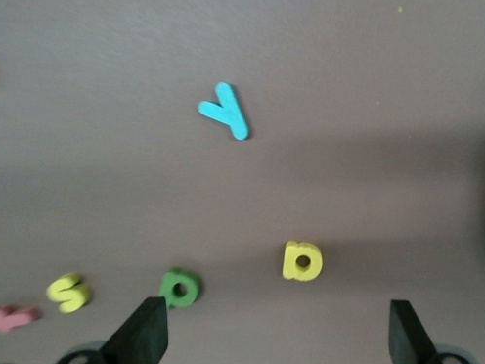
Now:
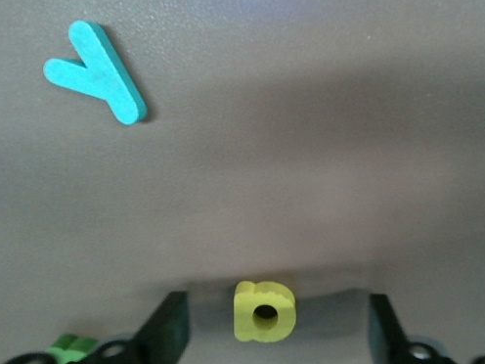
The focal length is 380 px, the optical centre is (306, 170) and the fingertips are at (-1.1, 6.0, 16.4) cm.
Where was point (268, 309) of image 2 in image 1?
[305, 258]
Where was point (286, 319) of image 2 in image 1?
[316, 265]
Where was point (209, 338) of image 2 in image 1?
[265, 277]
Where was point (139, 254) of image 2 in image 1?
[230, 219]
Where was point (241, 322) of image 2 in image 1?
[287, 265]
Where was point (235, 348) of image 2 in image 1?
[280, 285]
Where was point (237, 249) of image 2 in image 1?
[290, 219]
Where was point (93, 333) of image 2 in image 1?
[194, 267]
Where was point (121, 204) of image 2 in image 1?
[225, 186]
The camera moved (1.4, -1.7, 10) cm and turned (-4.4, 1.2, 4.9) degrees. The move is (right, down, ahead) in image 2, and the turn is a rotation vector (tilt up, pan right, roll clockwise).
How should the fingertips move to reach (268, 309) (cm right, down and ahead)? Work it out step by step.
Same point in image 1: (305, 258)
Lens distortion: small
Without the rotation = (305, 258) rotated by (4.4, -1.2, -4.9) degrees = (303, 228)
Parallax in y = 228 - 309 = -81 px
Pixels from centre = 228 - 170 = 58 px
Depth = (focal length · move down - pixels from centre · move ahead) / parallax = (380 · (-1.7) - 58 · 10) / (-81) = (-646 - 580) / (-81) = -1226 / (-81) = 15.1 cm
Right of the camera = (x - centre x) · depth / focal length = (268 - 306) · 15.1 / 380 = -1.5 cm
Down from the camera = (y - centre y) · depth / focal length = (309 - 170) · 15.1 / 380 = 5.5 cm
From the fingertips = (right, down, depth) - fingertips = (-1.5, 5.5, 15.1) - (-1.1, 6.0, 16.4) = (-0.4, -0.5, -1.3) cm
Between the fingers? yes
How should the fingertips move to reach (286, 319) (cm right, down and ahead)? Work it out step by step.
Same point in image 1: (316, 265)
Lens distortion: small
Without the rotation = (316, 265) rotated by (4.4, -1.2, -4.9) degrees = (315, 234)
Parallax in y = 234 - 319 = -85 px
Pixels from centre = 234 - 170 = 64 px
Depth = (focal length · move down - pixels from centre · move ahead) / parallax = (380 · (-1.7) - 64 · 10) / (-85) = (-646 - 640) / (-85) = -1286 / (-85) = 15.1 cm
Right of the camera = (x - centre x) · depth / focal length = (286 - 306) · 15.1 / 380 = -0.8 cm
Down from the camera = (y - centre y) · depth / focal length = (319 - 170) · 15.1 / 380 = 5.9 cm
From the fingertips = (right, down, depth) - fingertips = (-0.8, 5.9, 15.1) - (-1.1, 6.0, 16.4) = (0.3, -0.1, -1.3) cm
Between the fingers? yes
